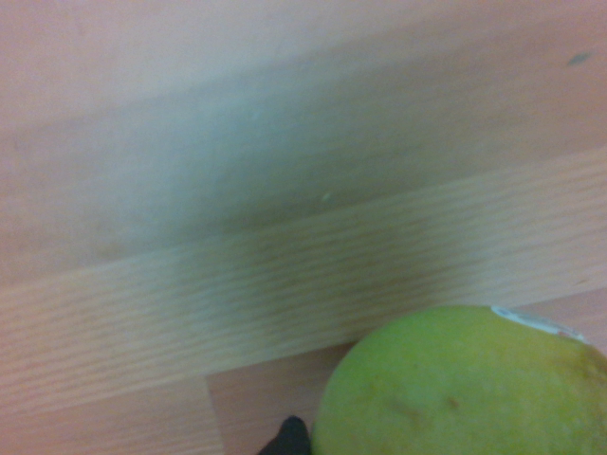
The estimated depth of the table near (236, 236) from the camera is 136 millimeters.
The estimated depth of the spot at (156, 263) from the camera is 137 millimeters.
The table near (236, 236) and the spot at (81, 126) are 42 millimeters apart.
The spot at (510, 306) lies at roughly 143 millimeters from the camera.
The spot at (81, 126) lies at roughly 128 millimeters from the camera.
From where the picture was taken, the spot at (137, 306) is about 140 millimeters away.
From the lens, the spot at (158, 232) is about 135 millimeters away.
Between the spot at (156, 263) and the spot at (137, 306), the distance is 12 millimeters.
